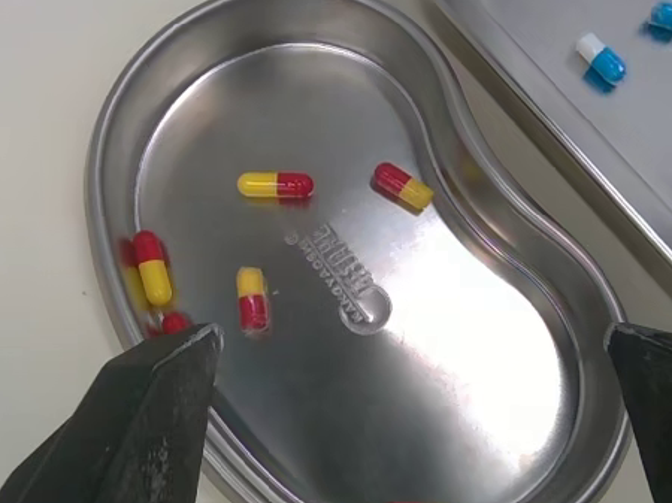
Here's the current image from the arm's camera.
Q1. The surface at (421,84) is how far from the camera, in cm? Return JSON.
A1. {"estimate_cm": 19.0}

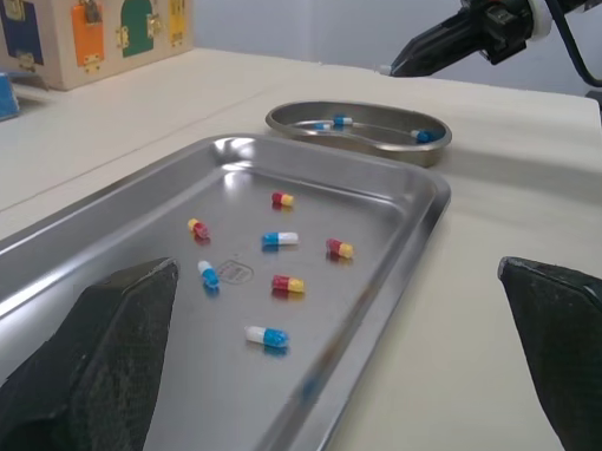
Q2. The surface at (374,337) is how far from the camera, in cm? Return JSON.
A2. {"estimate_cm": 19.6}

